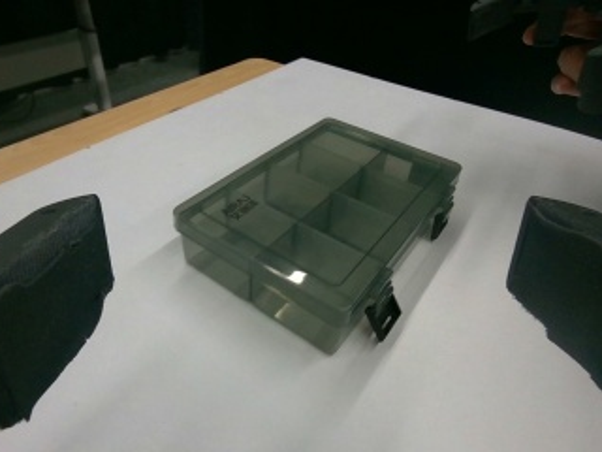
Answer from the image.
Question: Tell me the distance from the camera to the surface at (422,98). Use centimetres. Answer in JSON.
Answer: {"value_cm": 58.8}

Question: What is the true 3D distance from the surface at (523,279) to the surface at (586,300)? Use centimetres. Answer in JSON.
Answer: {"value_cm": 1.5}

Question: From where this photo was taken, how far away is the surface at (4,155)? Use centimetres. Answer in JSON.
Answer: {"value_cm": 41.2}

Question: Which one is closer to the lens, the surface at (586,300) or the surface at (125,27), in this image? Answer in JSON.
Answer: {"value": "surface at (586,300)"}

Question: Depth reading at the surface at (523,279)? Use centimetres. Answer in JSON.
Answer: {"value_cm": 8.7}

